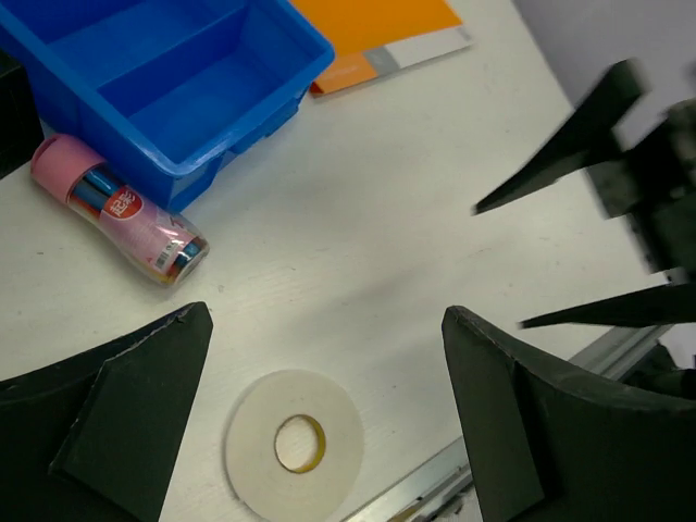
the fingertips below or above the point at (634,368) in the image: Above.
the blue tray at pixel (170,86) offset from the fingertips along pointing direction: 270 mm.
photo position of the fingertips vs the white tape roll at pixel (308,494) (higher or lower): Higher.
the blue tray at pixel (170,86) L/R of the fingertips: Left.
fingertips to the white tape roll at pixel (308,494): 233 mm.
